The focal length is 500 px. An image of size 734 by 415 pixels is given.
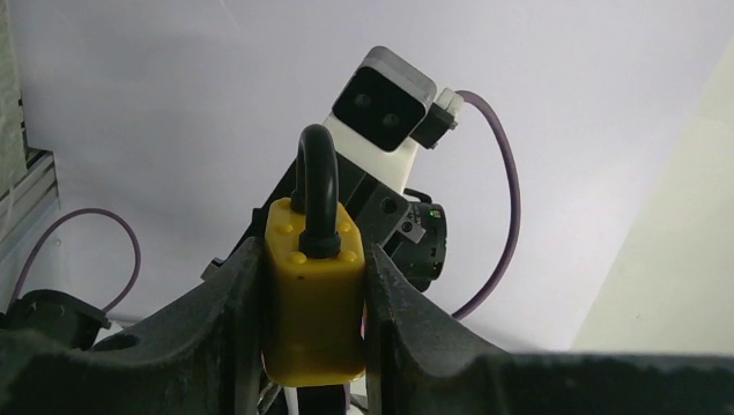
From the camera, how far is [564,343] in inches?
36.41

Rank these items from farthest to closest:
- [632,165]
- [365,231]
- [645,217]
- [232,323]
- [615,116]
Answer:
[645,217]
[632,165]
[615,116]
[365,231]
[232,323]

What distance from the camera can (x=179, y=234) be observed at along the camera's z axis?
71.9 centimetres

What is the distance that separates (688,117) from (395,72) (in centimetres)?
63.6

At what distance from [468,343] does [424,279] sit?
0.924 feet

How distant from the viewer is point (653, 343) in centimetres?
111.2

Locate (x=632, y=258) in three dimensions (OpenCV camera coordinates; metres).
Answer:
(0.505, 0.096, 0.978)

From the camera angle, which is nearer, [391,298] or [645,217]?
[391,298]

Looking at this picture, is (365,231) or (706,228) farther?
(706,228)

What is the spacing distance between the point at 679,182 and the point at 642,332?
0.371 metres

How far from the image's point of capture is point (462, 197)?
738 millimetres

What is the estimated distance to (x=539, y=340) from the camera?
0.913 m

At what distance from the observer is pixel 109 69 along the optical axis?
0.588m

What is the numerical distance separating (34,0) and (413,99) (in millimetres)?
528

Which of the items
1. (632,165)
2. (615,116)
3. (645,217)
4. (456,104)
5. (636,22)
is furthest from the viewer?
(645,217)

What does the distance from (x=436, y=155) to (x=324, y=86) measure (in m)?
0.184

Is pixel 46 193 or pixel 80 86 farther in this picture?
pixel 46 193

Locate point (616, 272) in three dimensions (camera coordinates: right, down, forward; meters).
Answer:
(0.482, 0.124, 0.993)

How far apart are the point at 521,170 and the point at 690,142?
341 millimetres

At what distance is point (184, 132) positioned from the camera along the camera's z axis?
640 millimetres

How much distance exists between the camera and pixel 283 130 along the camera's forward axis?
653 millimetres

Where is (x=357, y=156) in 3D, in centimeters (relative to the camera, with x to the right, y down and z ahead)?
(-0.6, -2.8, 27.5)

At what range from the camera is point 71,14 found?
551 mm
